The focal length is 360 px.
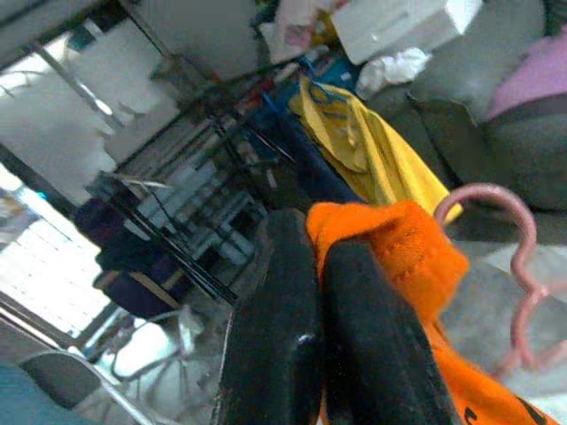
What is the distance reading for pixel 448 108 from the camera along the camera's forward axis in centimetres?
100.7

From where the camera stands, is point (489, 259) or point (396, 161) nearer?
point (396, 161)

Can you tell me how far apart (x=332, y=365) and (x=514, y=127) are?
3.458 feet

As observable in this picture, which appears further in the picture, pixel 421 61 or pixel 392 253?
pixel 421 61

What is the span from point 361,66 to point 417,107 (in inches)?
12.57

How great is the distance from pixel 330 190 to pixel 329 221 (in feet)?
2.565

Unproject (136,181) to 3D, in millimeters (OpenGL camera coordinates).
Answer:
(-393, 78, -937)

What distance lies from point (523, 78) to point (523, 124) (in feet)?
0.497

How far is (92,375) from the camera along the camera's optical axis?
87.3cm

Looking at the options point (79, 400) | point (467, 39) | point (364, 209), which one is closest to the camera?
point (364, 209)

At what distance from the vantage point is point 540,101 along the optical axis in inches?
33.49

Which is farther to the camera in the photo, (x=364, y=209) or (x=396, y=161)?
(x=396, y=161)

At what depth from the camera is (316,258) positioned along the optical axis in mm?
74

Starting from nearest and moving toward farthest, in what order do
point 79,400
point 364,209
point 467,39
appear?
1. point 364,209
2. point 79,400
3. point 467,39

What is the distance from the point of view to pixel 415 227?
88 mm

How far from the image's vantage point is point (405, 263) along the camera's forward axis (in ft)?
0.290

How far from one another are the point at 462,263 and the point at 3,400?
104.8 cm

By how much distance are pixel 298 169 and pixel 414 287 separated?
32.83 inches

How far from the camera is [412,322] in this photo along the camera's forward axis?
6.1 centimetres

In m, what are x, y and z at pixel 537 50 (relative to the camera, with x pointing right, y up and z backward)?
(0.745, 0.477, -1.054)

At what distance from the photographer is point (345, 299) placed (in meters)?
0.063

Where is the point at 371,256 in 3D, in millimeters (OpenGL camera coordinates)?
(17, -9, -71)

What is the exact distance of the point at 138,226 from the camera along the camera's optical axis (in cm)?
126.9
